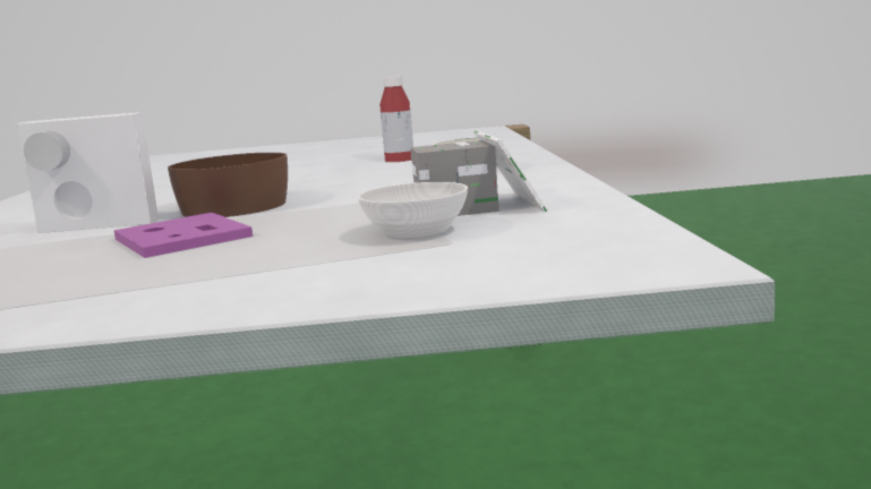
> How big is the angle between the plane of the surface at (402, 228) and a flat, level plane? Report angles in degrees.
53 deg
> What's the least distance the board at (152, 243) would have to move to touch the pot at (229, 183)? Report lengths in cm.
1.9 cm
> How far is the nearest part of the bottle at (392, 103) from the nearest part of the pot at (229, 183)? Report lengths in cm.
26.9 cm
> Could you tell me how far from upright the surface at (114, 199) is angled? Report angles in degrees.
0 deg
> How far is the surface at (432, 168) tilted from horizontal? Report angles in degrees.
90 deg
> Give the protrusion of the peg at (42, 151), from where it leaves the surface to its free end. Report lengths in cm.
1.9 cm
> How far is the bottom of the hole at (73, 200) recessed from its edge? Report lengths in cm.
0.9 cm
